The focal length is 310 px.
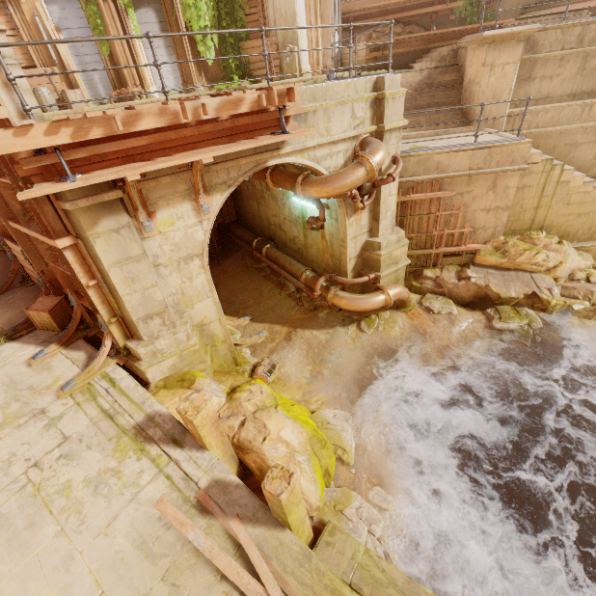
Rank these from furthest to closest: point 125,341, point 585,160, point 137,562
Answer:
point 585,160 → point 125,341 → point 137,562

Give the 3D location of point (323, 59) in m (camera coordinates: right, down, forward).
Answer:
(1.28, -12.06, 15.55)

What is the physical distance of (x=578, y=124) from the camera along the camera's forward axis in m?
10.5

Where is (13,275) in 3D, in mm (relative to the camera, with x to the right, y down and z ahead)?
(-7654, -613, 8259)

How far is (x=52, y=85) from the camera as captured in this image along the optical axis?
40.5 feet

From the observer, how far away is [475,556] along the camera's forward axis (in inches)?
223

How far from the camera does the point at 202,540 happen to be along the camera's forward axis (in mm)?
4425

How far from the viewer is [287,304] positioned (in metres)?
11.0

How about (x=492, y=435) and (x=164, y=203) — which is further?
(x=492, y=435)

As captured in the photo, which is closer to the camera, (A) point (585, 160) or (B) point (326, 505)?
(B) point (326, 505)

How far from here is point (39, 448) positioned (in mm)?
5280

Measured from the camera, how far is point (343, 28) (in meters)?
16.4

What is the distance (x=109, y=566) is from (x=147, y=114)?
6334 mm

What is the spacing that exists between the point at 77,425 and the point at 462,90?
47.3 ft

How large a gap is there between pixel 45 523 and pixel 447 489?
715 centimetres

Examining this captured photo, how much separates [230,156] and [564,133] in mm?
11953

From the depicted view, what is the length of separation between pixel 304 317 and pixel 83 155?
7.32 meters

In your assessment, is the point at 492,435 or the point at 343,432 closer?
the point at 343,432

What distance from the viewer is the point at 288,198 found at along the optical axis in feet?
35.0

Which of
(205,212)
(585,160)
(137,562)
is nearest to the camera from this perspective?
(137,562)

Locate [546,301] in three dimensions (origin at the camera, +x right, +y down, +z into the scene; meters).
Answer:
(7.71, 0.10, 9.65)

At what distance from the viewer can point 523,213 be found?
9.75m

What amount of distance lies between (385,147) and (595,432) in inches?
327
